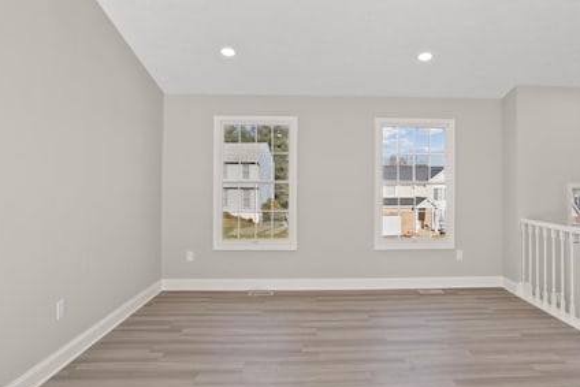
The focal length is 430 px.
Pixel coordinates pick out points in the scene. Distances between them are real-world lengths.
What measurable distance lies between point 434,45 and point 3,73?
3.42 metres

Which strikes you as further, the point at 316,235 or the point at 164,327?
the point at 316,235

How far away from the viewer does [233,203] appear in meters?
5.41

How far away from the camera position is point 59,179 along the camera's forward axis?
10.4 ft

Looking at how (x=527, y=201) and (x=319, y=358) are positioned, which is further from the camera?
(x=527, y=201)

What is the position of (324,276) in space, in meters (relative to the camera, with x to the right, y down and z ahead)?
(0.44, 1.00, 5.27)

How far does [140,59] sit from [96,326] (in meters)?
2.56

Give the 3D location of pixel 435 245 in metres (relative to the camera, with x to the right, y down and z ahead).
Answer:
(1.79, 0.64, 5.15)

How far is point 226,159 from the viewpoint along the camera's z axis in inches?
212

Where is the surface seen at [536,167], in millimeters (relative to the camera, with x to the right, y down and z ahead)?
(2855, -296, 4680)

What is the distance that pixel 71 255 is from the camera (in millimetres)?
3370

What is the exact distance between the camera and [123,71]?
4.20 meters

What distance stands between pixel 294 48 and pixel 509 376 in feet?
10.9

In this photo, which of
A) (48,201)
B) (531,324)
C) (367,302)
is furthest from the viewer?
(367,302)

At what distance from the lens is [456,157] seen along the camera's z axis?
201 inches

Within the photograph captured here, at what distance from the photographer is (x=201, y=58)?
4508mm

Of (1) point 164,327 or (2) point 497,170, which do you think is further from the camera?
(2) point 497,170

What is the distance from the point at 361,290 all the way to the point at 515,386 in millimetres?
2628

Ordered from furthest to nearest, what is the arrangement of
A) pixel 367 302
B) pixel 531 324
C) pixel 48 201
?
pixel 367 302 > pixel 531 324 > pixel 48 201

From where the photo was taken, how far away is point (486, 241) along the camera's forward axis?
511cm

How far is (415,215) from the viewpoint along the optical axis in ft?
17.2

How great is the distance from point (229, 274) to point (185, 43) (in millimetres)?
2656

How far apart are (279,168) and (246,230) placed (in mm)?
846
